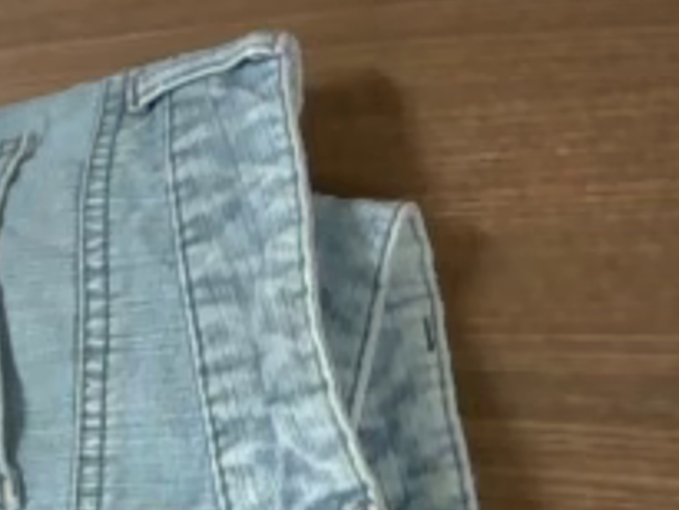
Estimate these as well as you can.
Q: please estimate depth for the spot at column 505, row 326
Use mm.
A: 308 millimeters
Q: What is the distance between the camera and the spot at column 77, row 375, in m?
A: 0.295 meters
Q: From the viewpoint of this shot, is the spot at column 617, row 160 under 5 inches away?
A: No
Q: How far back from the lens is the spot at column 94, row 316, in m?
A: 0.297 meters
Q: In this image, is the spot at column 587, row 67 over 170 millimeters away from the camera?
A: Yes
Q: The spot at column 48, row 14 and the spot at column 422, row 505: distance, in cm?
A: 22.9 centimeters
